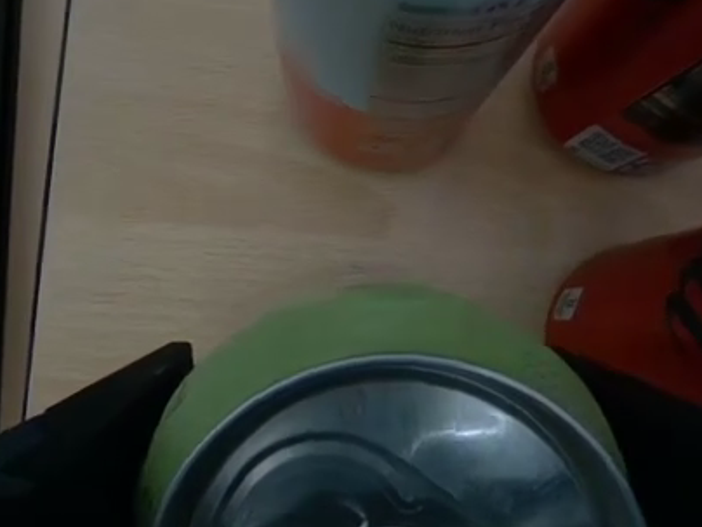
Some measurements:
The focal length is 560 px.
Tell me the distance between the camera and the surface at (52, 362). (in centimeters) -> 18.4 centimeters
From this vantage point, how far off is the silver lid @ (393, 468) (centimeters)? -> 6.7 centimeters
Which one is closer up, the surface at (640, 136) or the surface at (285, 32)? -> The surface at (285, 32)
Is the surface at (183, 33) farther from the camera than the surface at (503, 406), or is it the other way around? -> The surface at (183, 33)
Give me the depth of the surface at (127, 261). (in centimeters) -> 19.0 centimeters
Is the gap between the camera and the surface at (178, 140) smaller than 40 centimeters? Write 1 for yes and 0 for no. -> 1
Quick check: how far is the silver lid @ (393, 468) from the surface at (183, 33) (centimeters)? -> 18.5 centimeters
